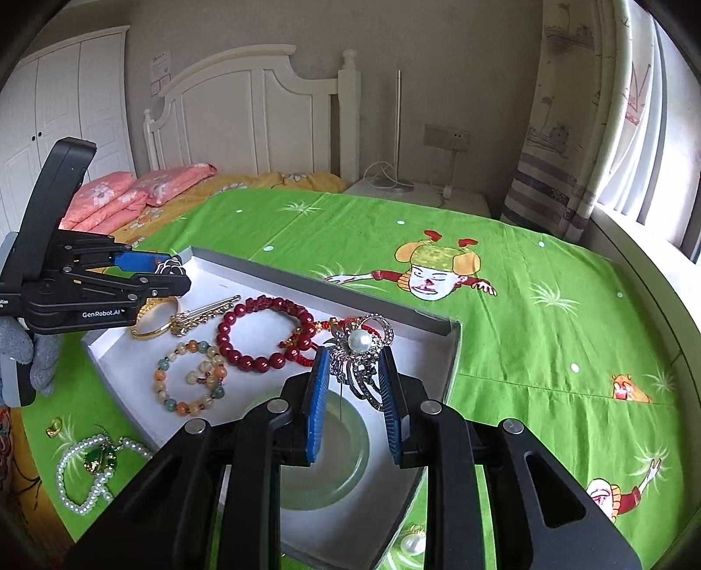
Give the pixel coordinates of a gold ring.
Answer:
[54, 425]

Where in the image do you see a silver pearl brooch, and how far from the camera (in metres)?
(360,346), 0.126 metres

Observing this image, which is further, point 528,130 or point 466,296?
point 528,130

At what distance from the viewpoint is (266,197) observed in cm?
46.9

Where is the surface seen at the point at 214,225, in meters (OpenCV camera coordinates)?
(-0.221, -0.103, 0.384)

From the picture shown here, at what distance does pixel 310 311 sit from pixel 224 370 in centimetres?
8.7

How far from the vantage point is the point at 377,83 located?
830 mm

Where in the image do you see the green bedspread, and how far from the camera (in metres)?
(525, 350), 0.191 metres

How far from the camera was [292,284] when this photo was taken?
0.756 feet

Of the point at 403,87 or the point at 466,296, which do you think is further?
the point at 403,87

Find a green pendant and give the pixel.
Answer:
[94,460]

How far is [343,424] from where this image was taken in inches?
5.41

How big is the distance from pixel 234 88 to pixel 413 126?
2.895ft

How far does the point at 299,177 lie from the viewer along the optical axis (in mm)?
1021

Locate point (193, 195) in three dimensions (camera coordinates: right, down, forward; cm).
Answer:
(-76.2, -45.1, 107.7)

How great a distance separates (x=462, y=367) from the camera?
0.186 metres

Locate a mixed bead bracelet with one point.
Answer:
[190, 381]

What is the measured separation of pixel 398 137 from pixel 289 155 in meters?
0.505

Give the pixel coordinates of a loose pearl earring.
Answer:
(414, 543)

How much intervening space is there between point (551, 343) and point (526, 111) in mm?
989

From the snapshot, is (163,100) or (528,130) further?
(163,100)

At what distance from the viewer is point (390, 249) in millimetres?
317

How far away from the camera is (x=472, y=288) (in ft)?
0.848
